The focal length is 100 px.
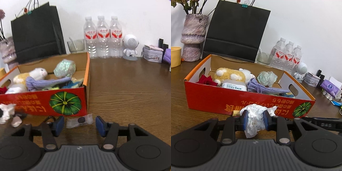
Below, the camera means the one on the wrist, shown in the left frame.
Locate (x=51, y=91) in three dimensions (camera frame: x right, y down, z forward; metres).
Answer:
(-0.055, 0.009, 0.152)

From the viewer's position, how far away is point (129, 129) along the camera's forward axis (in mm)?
77

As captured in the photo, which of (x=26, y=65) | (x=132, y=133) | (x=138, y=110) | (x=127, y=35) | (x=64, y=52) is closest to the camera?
(x=132, y=133)

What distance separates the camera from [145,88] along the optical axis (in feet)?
0.80

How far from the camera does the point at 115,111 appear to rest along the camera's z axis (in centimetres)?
19.2

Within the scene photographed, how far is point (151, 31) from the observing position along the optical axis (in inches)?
16.12

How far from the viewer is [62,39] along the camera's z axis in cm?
46.6

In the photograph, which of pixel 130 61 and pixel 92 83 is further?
pixel 130 61

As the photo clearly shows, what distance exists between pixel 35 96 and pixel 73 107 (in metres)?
0.07

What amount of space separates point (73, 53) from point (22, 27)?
324mm

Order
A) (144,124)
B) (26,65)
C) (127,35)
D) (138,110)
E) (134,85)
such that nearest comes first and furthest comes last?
1. (144,124)
2. (138,110)
3. (134,85)
4. (26,65)
5. (127,35)

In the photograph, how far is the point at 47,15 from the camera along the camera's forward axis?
31.9 cm

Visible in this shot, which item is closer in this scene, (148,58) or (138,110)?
(138,110)

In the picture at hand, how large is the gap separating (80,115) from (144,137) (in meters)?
0.14

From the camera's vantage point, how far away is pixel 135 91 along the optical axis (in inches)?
9.40

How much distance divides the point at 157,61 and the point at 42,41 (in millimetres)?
595

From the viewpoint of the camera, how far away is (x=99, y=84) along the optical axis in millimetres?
286

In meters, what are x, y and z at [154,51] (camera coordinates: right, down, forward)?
(0.367, -0.190, 0.402)

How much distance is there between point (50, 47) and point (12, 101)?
30.9 cm

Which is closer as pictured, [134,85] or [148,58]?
[134,85]

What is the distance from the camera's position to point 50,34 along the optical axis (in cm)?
37.0

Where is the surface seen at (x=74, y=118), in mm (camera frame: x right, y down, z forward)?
(-21, 64, 184)

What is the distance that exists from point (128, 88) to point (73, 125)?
0.577ft
